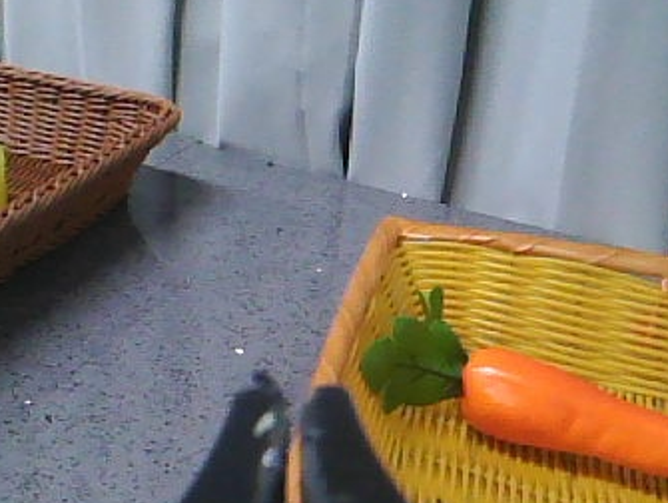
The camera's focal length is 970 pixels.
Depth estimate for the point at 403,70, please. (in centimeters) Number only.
70.0
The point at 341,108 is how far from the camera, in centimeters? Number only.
73.6
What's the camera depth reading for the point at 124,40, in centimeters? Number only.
78.9
